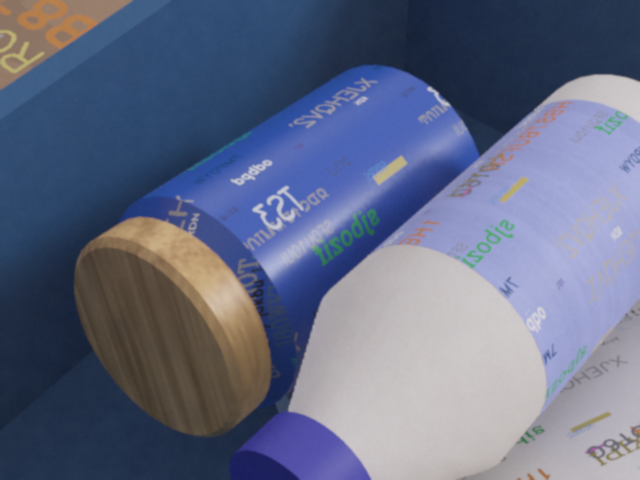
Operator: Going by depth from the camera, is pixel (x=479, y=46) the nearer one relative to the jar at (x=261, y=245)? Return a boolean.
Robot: false
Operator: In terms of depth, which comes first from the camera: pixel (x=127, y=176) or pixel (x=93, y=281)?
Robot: pixel (x=93, y=281)
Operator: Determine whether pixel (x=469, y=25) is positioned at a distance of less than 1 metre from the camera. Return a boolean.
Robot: true
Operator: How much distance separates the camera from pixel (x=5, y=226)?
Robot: 0.329 metres
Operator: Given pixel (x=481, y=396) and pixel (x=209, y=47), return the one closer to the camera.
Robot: pixel (x=481, y=396)
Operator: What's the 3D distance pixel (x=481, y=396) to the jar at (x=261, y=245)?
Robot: 0.077 metres
